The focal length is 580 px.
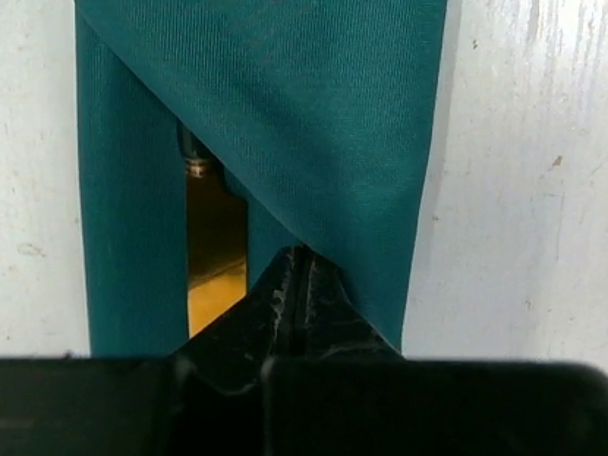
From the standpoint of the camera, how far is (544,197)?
150mm

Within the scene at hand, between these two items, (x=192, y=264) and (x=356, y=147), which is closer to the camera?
(x=356, y=147)

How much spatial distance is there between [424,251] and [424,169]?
0.03 m

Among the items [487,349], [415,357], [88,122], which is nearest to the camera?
[415,357]

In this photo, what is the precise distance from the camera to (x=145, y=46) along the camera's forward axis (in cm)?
12.9

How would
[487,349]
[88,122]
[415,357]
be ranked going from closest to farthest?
[415,357], [88,122], [487,349]

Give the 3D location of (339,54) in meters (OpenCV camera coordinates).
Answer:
(0.008, -0.039, 0.126)

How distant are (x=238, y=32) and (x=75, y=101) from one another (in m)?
0.06

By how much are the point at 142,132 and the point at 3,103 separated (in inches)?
1.88

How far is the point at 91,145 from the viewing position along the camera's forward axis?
0.480 feet

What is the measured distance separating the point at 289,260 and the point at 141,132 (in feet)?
0.16

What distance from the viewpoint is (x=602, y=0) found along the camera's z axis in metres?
0.13

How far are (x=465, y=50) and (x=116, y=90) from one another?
0.09 metres

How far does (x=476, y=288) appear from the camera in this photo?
0.529 ft

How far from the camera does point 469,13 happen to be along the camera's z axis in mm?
137

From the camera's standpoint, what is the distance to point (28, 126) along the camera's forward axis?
16.2 cm

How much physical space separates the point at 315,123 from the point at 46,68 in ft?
0.26

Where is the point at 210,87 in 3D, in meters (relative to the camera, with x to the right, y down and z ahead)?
(-0.021, -0.032, 0.130)

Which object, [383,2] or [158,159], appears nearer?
[383,2]

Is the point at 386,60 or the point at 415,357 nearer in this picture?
the point at 415,357

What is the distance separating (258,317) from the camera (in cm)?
10.1

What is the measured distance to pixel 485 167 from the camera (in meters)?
0.15

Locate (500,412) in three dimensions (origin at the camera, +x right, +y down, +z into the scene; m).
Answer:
(0.011, 0.011, 0.033)
